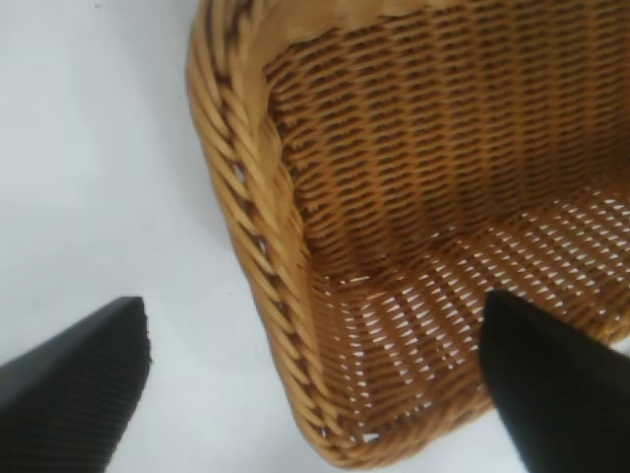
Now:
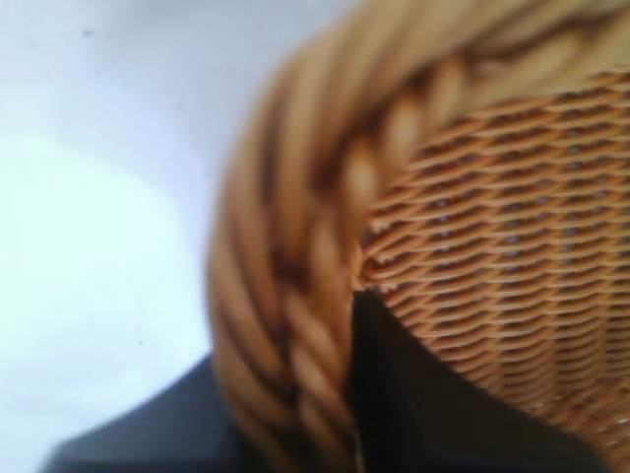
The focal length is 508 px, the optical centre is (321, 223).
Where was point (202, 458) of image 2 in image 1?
on the gripper
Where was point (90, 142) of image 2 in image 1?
[97, 83]
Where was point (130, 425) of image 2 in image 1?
on the gripper
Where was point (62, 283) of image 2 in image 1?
[87, 184]
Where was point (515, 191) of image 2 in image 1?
[383, 96]
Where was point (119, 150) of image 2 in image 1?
[117, 87]
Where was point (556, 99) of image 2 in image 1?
[399, 31]
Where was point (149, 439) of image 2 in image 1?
on the gripper
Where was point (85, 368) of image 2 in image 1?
[107, 246]
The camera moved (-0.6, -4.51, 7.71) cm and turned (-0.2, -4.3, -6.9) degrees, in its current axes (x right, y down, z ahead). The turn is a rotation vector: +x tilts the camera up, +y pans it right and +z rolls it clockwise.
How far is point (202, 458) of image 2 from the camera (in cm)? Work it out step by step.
Match in image 1: it moves with the camera, so can't triangulate
Estimated depth: about 5.4 cm
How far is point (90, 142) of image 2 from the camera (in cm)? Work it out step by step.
Match in image 1: (97, 83)
Lens distortion: small
Without the rotation = (97, 83) rotated by (0.2, 4.3, 6.9) degrees = (159, 62)
Shift in y = 62 - 142 = -80 px
Pixels from centre = 62 - 223 = -161 px
Depth = (focal length * move down - pixels from centre * move ahead) / shift = (508 * (-4.51) - (-161) * 7.71) / (-80) = (-2291.08 - (-1241.31)) / (-80) = -1049.77 / (-80) = 13.1 cm
